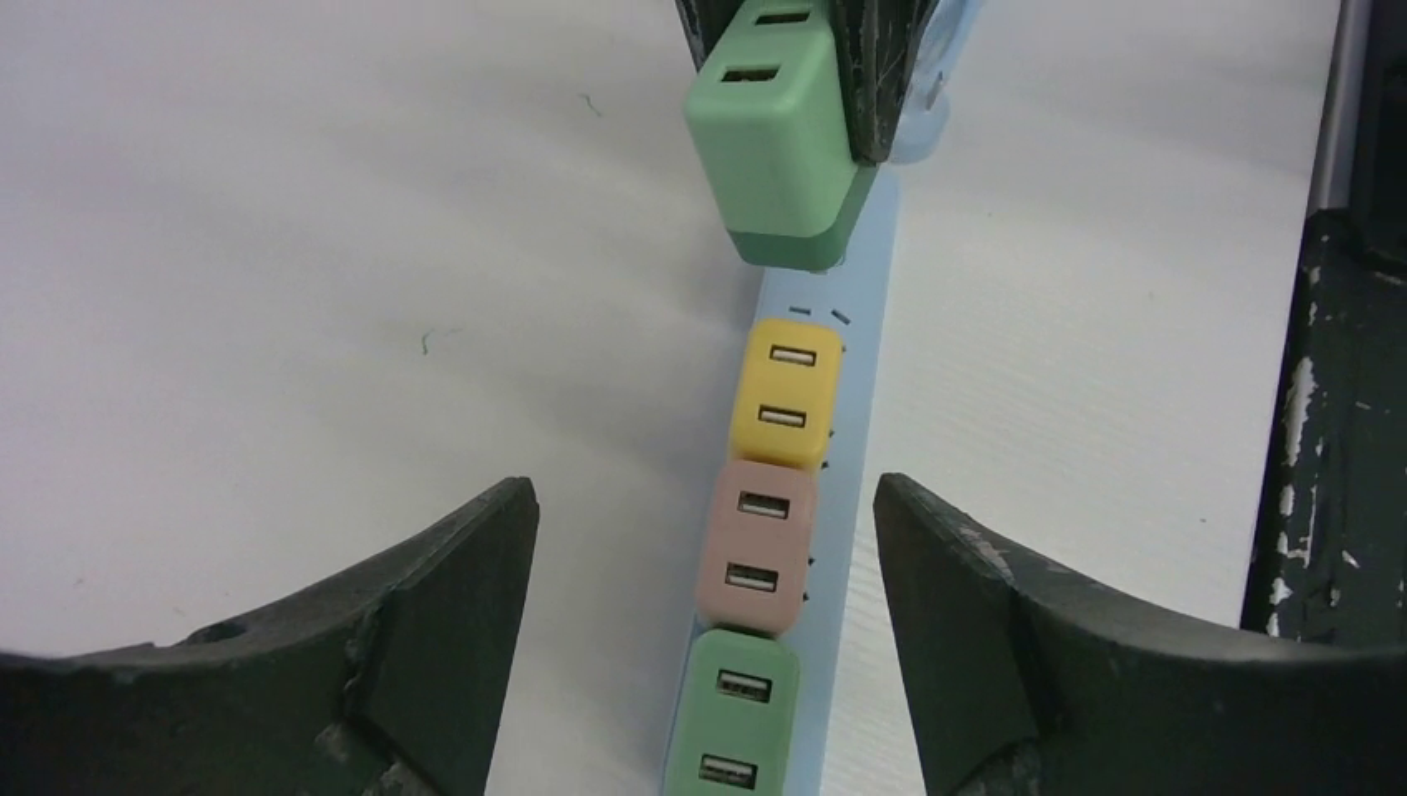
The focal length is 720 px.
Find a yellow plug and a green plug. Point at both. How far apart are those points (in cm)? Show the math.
Yellow plug: at (783, 390), depth ≈ 18.8 cm
Green plug: at (730, 722), depth ≈ 15.7 cm
Gap across the image ≈ 7.5 cm
Depth gap = 18.8 - 15.7 = 3.1 cm
Total distance = √(gap across the image² + depth gap²) = √(7.5² + 3.1²) = 8.1 cm
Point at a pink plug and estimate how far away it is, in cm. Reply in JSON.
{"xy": [760, 548], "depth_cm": 17.2}
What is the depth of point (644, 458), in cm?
25.9
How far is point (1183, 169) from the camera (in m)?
0.31
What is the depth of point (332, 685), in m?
0.07
